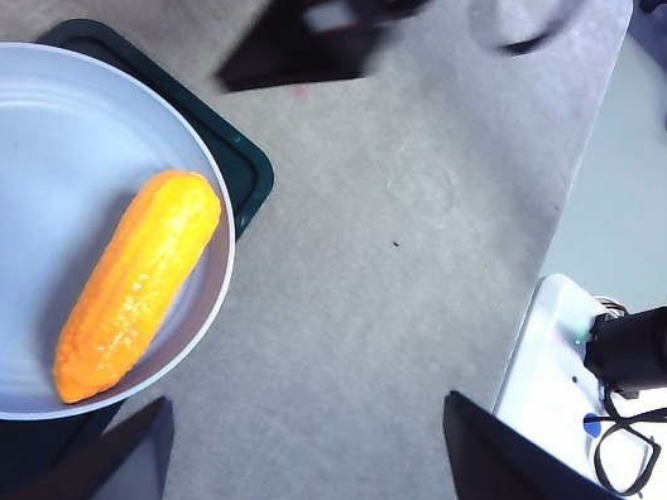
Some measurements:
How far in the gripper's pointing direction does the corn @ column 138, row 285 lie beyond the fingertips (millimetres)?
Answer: Approx. 166mm.
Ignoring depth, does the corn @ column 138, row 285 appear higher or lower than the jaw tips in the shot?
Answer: In the shot, the corn @ column 138, row 285 appears higher than the jaw tips.
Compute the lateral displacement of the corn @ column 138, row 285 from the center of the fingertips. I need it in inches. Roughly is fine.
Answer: Approximately 3in left.
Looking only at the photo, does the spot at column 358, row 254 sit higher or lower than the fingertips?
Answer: In the photo, the spot at column 358, row 254 appears higher than the fingertips.
